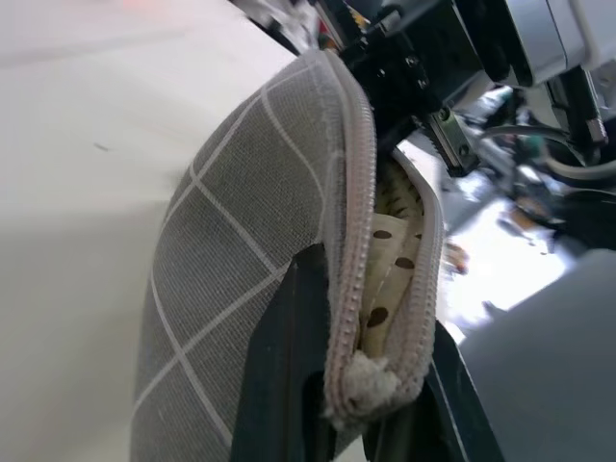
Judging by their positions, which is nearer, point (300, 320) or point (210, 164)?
point (300, 320)

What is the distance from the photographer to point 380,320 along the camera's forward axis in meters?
0.068

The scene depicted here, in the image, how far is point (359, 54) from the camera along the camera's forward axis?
146 mm

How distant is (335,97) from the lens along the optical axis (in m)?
0.099

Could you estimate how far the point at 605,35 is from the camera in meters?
0.116

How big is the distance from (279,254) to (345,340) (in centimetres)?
4.7

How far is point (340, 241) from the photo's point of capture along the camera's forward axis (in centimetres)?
7.3

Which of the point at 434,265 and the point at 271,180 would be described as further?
the point at 271,180

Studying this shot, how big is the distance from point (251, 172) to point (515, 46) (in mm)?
95

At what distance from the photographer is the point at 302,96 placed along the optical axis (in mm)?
112

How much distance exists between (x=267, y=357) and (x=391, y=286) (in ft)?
0.090

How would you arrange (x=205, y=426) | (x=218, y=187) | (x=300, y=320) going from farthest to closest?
(x=218, y=187)
(x=205, y=426)
(x=300, y=320)

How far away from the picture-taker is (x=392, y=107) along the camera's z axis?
0.152 m

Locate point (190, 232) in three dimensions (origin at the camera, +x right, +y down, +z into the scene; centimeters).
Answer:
(-3.8, -0.1, 12.6)

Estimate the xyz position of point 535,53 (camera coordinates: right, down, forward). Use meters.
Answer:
(0.074, -0.058, 0.120)

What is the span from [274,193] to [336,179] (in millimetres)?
32

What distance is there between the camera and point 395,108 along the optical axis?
0.152 m

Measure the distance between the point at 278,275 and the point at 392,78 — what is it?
94 millimetres

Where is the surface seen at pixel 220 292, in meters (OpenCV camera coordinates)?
(-0.024, 0.016, 0.109)

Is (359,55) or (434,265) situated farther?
(359,55)

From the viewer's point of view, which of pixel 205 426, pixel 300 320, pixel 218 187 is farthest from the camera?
pixel 218 187

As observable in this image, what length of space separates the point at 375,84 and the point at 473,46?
36mm

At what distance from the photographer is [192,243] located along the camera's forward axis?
0.124 m
